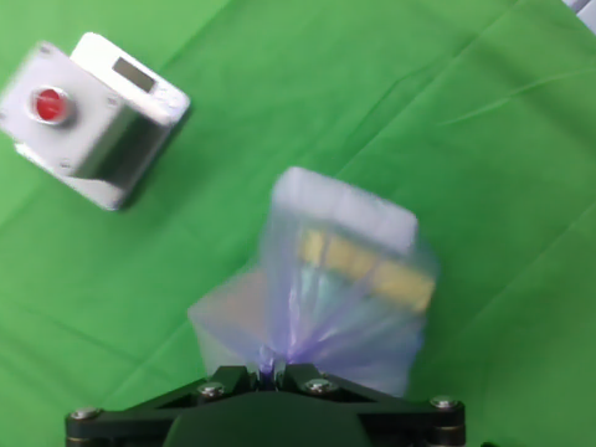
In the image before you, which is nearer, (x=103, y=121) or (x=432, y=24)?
(x=103, y=121)

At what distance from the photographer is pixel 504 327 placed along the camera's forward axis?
0.522 m

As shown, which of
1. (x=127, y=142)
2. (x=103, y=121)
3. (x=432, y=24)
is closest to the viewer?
(x=103, y=121)

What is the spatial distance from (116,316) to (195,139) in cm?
17.9

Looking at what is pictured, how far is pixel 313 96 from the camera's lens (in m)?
0.508

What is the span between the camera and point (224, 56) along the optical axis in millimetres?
505

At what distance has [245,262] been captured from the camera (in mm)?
513

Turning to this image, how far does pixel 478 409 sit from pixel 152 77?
1.387 ft

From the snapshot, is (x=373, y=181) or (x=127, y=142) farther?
(x=373, y=181)

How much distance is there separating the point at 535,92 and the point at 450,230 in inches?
5.66

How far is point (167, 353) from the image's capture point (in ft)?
1.698

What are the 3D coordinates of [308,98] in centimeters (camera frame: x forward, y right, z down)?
(50.8, 1.0, -11.3)

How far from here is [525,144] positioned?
51.4 centimetres

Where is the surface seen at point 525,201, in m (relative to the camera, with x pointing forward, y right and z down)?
(0.517, 0.205, -0.020)

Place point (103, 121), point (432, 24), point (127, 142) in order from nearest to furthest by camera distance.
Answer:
point (103, 121) → point (127, 142) → point (432, 24)

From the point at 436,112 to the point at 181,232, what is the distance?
25.6cm

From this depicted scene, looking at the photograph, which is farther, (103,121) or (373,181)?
(373,181)

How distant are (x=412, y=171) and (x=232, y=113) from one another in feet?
0.565

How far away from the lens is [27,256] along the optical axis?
0.510 metres

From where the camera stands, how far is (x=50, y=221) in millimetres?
509

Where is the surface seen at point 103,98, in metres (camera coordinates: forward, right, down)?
(0.406, -0.143, -0.092)

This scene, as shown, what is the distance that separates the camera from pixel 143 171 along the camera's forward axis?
1.653ft

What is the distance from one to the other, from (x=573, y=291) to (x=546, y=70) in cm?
20.0
